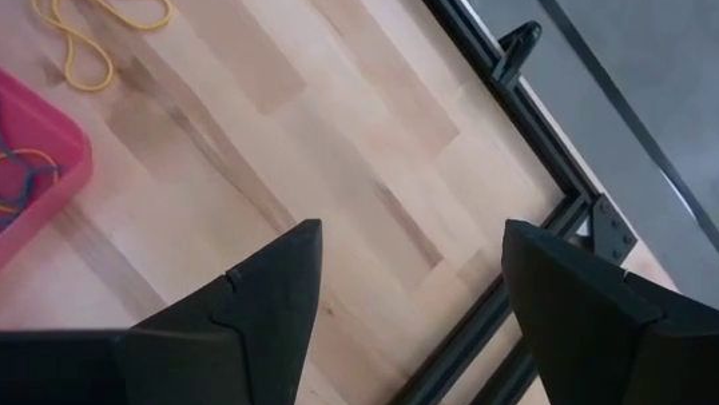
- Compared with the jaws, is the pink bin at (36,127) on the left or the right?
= left
